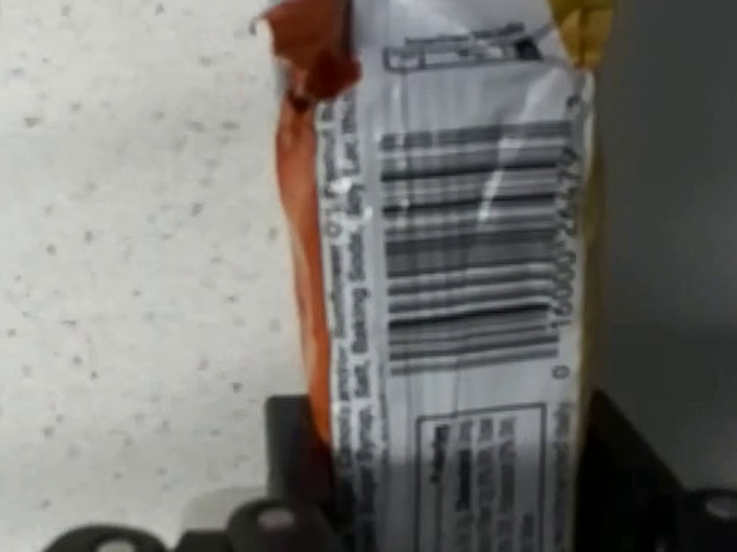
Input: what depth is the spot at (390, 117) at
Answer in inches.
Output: 5.7 in
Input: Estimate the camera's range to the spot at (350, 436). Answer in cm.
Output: 15.3 cm
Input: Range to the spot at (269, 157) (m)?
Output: 0.222 m
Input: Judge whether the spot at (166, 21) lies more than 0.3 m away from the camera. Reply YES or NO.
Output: NO
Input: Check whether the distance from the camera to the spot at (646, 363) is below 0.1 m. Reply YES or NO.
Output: NO
